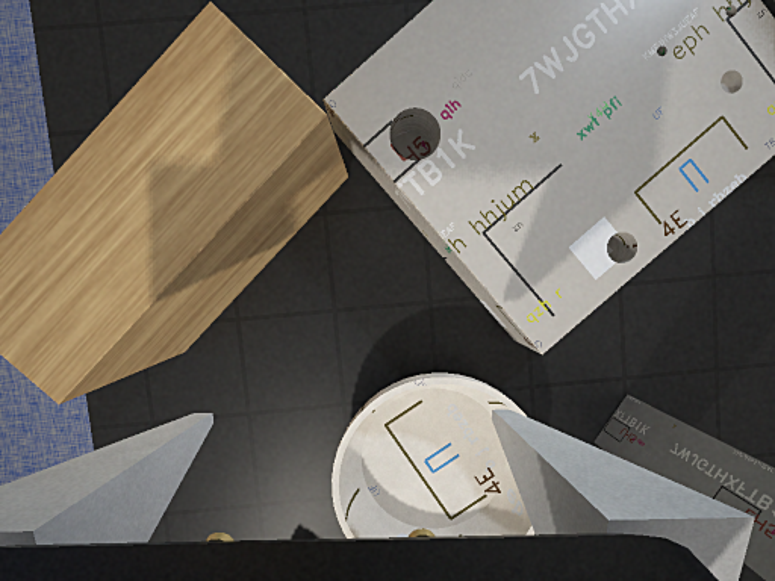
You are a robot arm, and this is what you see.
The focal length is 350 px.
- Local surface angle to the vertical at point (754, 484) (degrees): 0
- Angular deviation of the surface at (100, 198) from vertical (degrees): 90
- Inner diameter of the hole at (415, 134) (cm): 2.4
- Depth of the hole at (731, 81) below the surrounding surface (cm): 0.3
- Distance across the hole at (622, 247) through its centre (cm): 1.5
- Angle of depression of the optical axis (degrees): 86
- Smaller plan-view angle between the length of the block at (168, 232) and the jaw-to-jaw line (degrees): 46
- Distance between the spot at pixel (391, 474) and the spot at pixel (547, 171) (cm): 18.3
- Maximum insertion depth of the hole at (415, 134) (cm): 2.8
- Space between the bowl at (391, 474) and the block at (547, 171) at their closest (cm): 2.8
